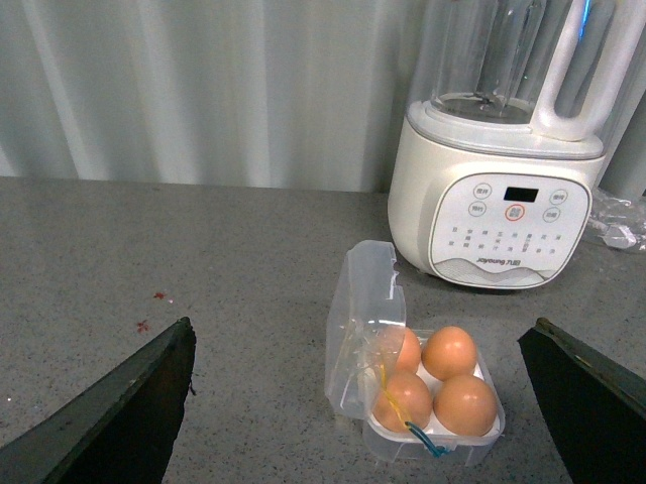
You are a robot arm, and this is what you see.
- Depth reading at the spot at [186, 338], in metres?
- About 0.094 m.
- Checking: how far is the spot at [380, 76] from my camera right now, in metres?
- About 0.586 m.
- From the camera, how far is the spot at [105, 171], in metres?
- About 0.686 m.
- How far back from the lens is the spot at [174, 415], in metres?
- About 0.088 m.
- Distance of the spot at [119, 255] from the lens, in metres?
- About 0.497 m.
- Need to know the nearer one: the spot at [507, 129] or the spot at [107, 29].
- The spot at [507, 129].
